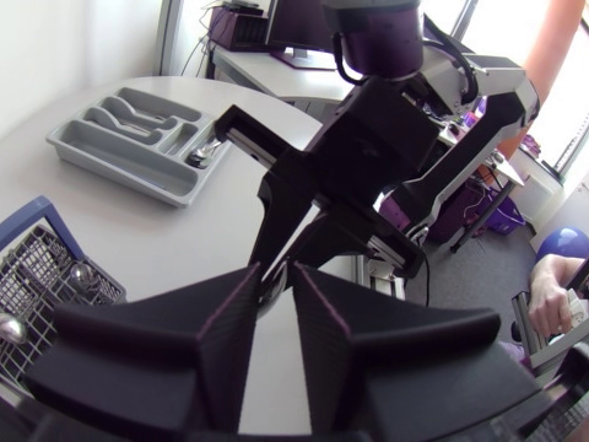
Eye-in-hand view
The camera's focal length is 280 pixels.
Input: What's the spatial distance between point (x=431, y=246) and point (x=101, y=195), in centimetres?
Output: 228.0 cm
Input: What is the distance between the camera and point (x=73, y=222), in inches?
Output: That's 14.8 in.
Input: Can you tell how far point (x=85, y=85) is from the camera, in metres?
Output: Roughly 0.599 m from the viewpoint.
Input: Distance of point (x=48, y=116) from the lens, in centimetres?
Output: Looks like 50.2 cm.
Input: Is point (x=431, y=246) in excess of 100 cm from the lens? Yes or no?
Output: yes
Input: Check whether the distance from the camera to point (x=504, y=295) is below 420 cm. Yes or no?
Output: yes
